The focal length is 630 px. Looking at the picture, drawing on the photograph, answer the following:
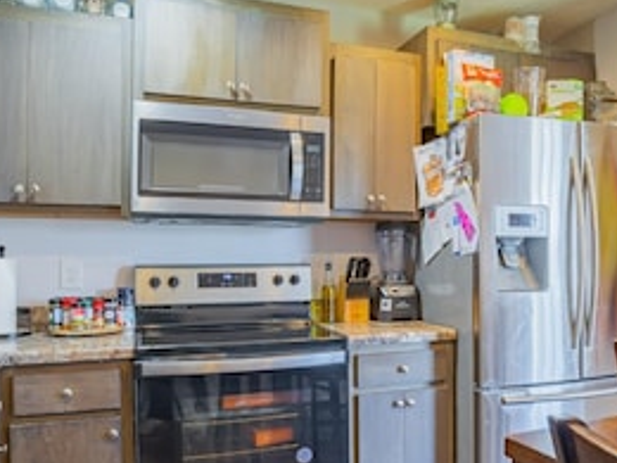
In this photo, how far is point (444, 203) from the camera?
8.33ft

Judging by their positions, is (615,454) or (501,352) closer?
(615,454)

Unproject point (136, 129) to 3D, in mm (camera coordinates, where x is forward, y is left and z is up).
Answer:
(2538, 610, 376)

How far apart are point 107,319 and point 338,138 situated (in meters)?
1.18

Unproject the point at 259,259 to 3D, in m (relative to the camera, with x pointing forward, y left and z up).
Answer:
(2.95, 0.19, -0.14)

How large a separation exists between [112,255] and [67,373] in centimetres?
75

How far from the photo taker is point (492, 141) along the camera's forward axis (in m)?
2.35

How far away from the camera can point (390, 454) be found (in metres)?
2.40

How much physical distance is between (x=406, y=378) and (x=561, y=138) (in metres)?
1.15

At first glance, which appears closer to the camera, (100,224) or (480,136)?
(480,136)

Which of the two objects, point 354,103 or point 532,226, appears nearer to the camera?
point 532,226

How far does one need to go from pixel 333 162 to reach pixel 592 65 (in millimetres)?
1468

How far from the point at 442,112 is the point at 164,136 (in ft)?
3.70

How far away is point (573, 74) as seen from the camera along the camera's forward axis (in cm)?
300

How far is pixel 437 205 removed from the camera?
8.54 ft

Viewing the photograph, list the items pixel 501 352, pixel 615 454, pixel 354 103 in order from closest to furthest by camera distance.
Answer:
pixel 615 454, pixel 501 352, pixel 354 103

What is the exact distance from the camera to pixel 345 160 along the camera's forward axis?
9.05ft

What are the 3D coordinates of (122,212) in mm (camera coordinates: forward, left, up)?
(2644, 693, 67)

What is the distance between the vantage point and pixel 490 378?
2.31 meters

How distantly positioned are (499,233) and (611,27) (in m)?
1.41

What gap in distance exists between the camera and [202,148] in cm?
259

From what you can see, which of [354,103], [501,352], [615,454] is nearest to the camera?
[615,454]

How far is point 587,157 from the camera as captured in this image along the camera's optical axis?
2.44 metres
